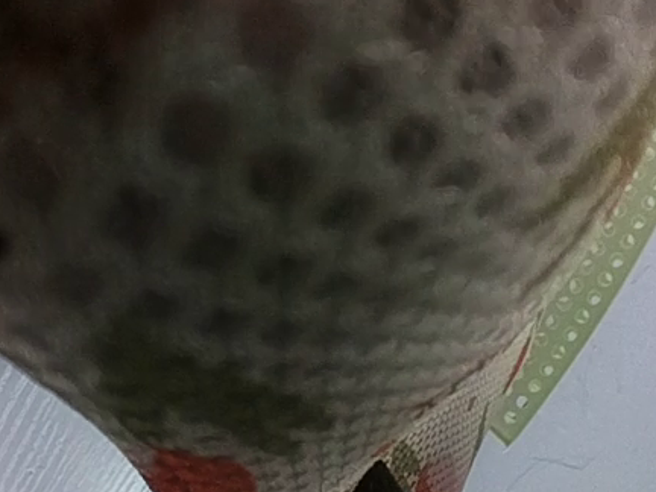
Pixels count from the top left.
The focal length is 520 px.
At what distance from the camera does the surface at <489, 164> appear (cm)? 5.3 cm
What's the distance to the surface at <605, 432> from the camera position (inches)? 28.8 in
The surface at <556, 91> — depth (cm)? 5.2 cm
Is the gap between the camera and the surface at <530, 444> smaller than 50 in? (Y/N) Y
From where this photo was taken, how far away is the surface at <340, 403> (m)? 0.062 m
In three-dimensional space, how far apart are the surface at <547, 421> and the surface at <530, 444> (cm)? 4.7 cm
